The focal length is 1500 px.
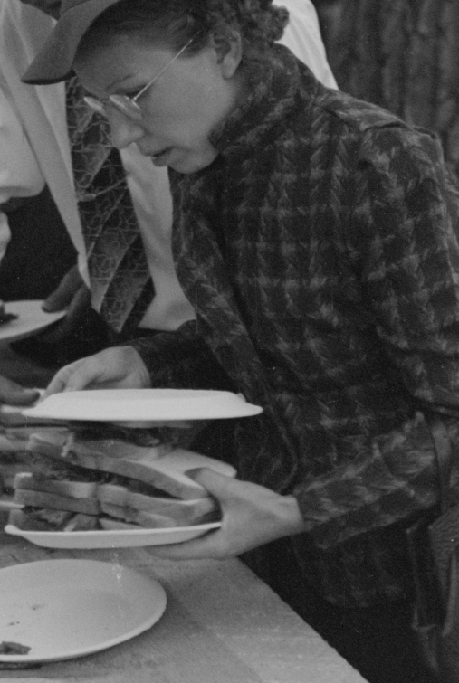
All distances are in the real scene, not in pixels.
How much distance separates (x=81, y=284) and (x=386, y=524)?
1.13 m

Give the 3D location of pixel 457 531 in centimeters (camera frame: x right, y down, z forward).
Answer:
(28, 24, 190)

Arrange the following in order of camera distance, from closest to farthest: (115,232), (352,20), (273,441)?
(273,441) → (115,232) → (352,20)

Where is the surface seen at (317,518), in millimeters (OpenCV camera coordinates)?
(102, 205, 1760)

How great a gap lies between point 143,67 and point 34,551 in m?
0.71

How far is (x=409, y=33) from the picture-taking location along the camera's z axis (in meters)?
2.95

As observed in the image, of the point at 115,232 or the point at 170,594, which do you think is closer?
the point at 170,594

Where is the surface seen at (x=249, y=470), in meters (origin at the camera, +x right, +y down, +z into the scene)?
(0.03, 0.18, 2.10)

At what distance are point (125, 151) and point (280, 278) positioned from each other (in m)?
0.64

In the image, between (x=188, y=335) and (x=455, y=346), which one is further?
(x=188, y=335)

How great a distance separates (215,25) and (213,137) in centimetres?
14

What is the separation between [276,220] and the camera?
6.07 ft

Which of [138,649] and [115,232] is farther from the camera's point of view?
[115,232]

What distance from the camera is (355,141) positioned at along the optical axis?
1782 mm

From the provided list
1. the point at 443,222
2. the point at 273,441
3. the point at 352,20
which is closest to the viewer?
the point at 443,222

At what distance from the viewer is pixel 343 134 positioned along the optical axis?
179 centimetres

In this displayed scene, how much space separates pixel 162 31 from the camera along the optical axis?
1797 mm

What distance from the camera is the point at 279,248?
1.86m

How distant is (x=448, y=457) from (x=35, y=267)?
1.50 metres

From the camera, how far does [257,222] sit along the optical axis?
1.88 metres

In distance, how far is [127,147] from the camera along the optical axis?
6.47ft

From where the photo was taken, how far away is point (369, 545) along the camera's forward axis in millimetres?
1996

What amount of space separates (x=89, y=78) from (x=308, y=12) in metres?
0.64
